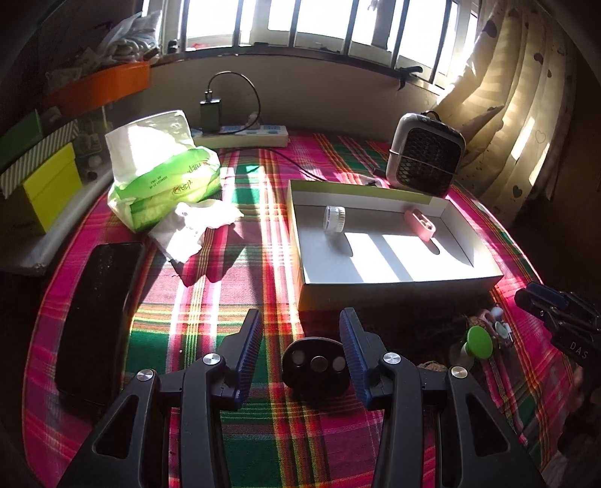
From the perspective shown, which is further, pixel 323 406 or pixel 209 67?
pixel 209 67

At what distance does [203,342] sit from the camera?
153 millimetres

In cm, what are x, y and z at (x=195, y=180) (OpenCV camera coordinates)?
(-12.3, -8.7, 24.2)

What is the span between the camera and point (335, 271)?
0.699ft

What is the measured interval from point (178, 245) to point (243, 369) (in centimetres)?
16.9

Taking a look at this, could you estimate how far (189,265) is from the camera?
0.655ft

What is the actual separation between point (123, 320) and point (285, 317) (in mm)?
136

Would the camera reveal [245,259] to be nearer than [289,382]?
No

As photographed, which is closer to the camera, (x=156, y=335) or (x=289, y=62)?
(x=156, y=335)

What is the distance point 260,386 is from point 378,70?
0.695 m

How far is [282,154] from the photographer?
388 millimetres

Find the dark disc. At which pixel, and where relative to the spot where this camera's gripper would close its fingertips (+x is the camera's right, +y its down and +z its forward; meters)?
(314, 366), offset (0.009, 0.033, -0.001)

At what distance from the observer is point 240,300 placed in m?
0.183

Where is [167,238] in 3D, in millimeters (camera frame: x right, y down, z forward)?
(-135, -17, 207)

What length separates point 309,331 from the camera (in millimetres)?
171

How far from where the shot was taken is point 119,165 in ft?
0.575

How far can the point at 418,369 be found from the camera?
71 mm

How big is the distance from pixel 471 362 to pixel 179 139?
40.1 centimetres
